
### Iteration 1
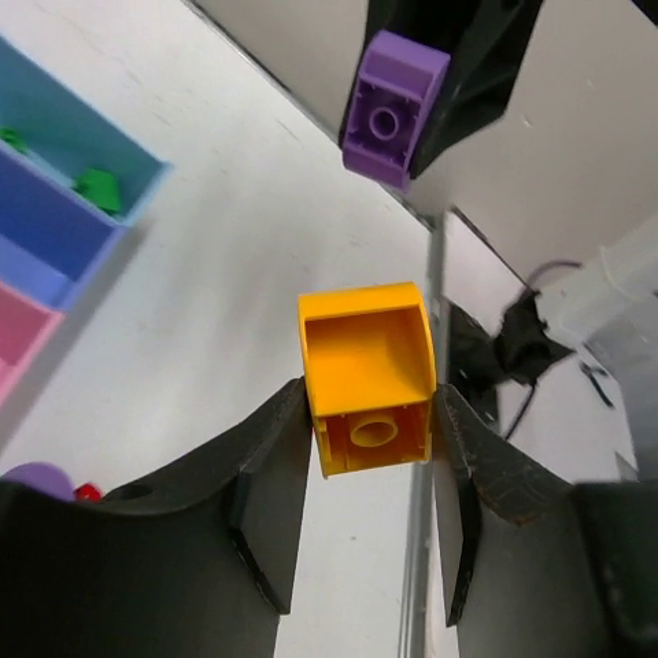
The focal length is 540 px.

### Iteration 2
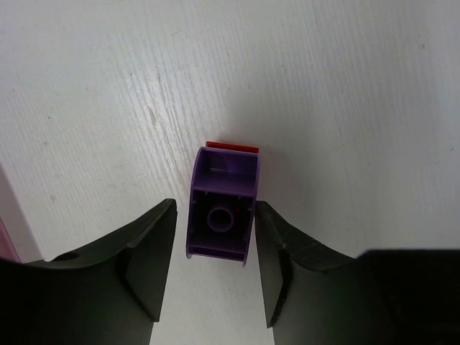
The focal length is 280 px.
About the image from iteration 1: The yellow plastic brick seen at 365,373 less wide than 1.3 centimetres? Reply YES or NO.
NO.
